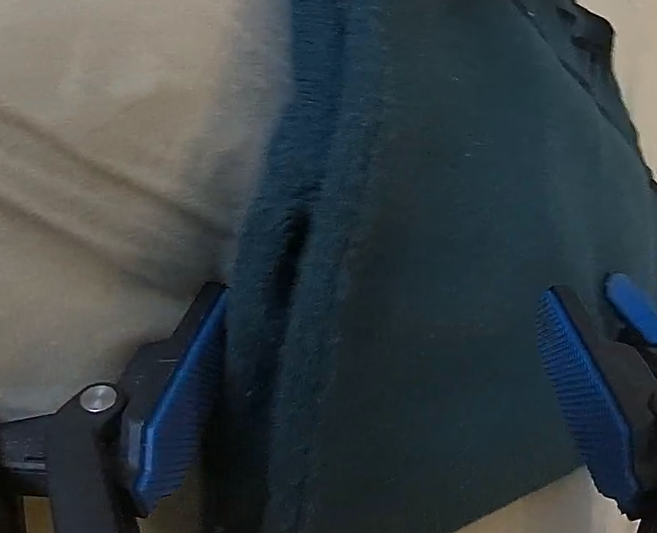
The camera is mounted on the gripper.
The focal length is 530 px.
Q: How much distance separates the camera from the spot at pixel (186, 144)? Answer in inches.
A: Around 4.1 inches.
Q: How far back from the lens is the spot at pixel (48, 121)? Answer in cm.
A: It's about 8.1 centimetres away.
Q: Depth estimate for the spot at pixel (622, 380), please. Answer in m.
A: That's 0.078 metres.
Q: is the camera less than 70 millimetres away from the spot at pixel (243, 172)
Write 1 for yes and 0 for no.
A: 0
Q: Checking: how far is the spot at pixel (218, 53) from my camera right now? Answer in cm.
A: The spot at pixel (218, 53) sits about 10.8 centimetres away.
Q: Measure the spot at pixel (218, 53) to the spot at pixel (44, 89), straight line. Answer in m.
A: It's about 0.042 metres.
